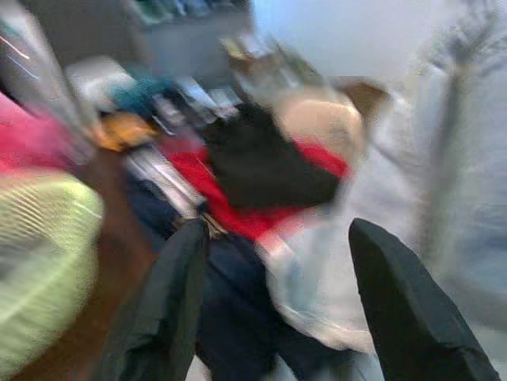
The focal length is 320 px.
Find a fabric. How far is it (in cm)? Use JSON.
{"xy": [414, 319], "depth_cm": 6.7}
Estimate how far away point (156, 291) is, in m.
0.07
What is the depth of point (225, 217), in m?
0.47
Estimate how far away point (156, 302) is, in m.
0.07
